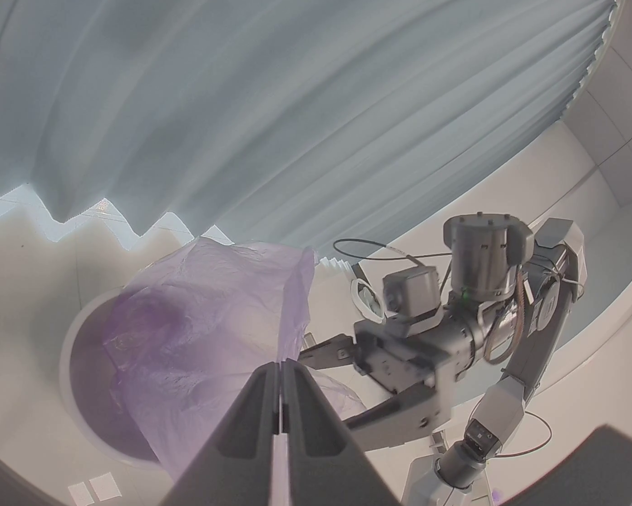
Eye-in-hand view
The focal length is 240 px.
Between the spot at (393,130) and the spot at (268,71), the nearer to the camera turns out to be the spot at (268,71).
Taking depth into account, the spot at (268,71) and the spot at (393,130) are 48.8 centimetres apart.
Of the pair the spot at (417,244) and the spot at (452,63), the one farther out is the spot at (417,244).
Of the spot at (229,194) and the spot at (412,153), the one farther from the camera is the spot at (412,153).
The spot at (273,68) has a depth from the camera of 36.7 centimetres.
